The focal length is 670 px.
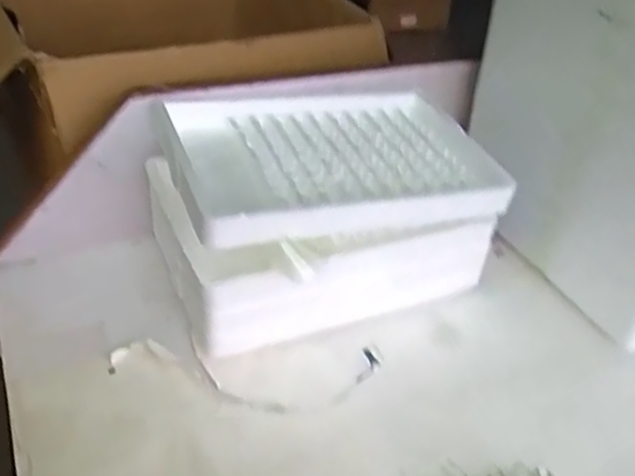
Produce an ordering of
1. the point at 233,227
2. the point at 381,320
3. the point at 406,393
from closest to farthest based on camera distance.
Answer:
the point at 233,227
the point at 406,393
the point at 381,320

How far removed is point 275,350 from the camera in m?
0.483

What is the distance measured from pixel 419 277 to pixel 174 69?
0.287m

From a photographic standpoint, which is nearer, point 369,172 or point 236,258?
point 236,258

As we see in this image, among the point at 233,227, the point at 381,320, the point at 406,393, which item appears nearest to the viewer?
the point at 233,227

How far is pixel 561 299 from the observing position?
22.04 inches

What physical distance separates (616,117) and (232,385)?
0.328 m

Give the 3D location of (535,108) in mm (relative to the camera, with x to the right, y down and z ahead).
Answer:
(178, -106, 544)

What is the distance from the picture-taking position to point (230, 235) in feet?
1.361

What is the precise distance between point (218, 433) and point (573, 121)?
0.343 metres

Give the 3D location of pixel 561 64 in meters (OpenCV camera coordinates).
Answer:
(0.185, -0.132, 0.506)

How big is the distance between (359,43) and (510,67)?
17.6 centimetres

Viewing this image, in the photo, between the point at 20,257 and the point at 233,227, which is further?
the point at 20,257

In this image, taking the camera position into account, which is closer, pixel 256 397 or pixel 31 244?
pixel 256 397

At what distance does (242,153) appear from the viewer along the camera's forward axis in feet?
1.604

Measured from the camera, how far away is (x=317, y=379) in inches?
18.42

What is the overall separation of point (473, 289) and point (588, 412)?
130mm

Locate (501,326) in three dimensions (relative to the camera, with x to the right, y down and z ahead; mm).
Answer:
(144, 70, 524)

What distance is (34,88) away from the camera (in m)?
0.562

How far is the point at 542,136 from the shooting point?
0.540m

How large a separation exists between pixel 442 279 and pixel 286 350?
138 mm

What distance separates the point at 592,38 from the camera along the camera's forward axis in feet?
1.562

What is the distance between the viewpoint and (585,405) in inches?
18.66
